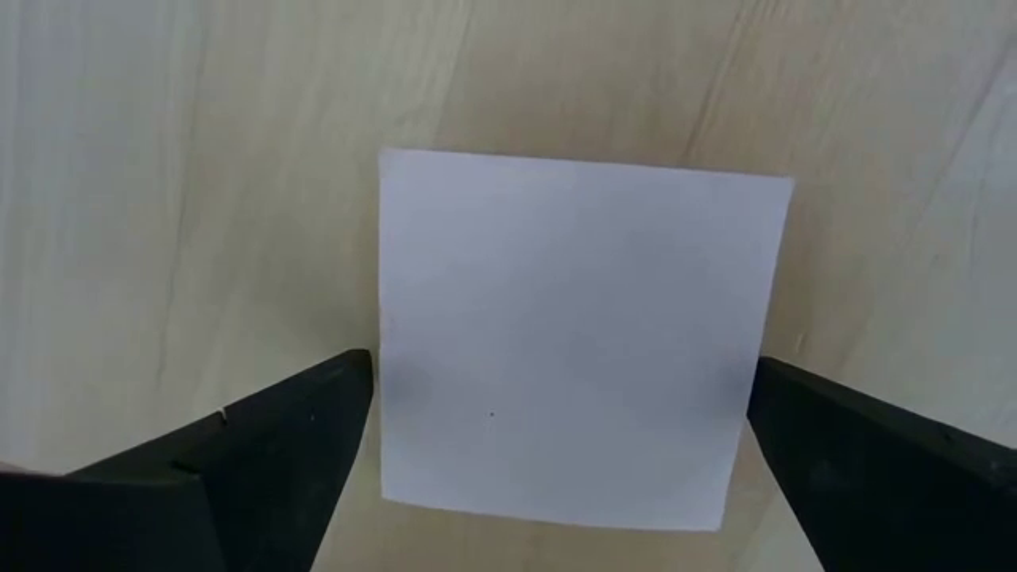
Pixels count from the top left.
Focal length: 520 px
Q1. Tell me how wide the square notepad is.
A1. 0.077 meters.

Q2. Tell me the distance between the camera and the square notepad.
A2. 0.105 meters.

